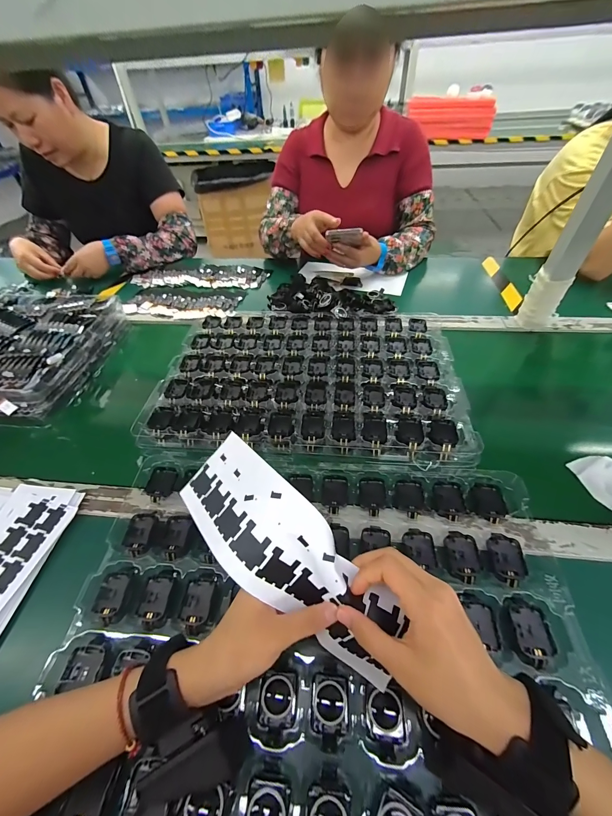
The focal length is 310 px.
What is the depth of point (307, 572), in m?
0.242
